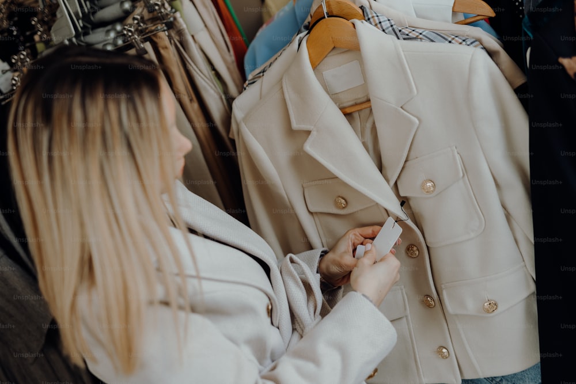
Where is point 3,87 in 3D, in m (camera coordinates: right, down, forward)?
(-0.74, -0.27, 1.12)

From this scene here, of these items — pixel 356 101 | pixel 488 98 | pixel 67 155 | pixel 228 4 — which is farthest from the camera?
pixel 228 4

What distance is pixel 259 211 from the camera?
3.87ft

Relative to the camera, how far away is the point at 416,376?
110 cm

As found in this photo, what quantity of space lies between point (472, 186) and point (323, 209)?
0.36 metres

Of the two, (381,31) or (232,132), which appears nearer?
(381,31)

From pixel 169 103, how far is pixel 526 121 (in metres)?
0.71

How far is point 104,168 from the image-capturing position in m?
0.67

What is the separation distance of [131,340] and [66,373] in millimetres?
524

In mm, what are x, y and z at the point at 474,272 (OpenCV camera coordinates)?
(428, 185, 979)

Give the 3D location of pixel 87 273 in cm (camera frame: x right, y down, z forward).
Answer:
(-34, 14, 72)

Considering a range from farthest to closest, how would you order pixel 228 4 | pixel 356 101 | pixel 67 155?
pixel 228 4
pixel 356 101
pixel 67 155

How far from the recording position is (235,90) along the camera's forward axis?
132 cm

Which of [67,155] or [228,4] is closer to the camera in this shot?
[67,155]

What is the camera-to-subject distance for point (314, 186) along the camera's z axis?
110 cm

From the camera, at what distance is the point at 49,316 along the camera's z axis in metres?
0.97

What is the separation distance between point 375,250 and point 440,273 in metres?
0.19

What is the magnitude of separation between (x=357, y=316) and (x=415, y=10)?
2.43ft

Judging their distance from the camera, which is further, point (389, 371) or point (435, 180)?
point (389, 371)

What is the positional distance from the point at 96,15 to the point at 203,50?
31cm

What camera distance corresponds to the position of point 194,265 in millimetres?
730

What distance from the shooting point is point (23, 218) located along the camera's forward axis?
736mm

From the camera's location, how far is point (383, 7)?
3.37ft
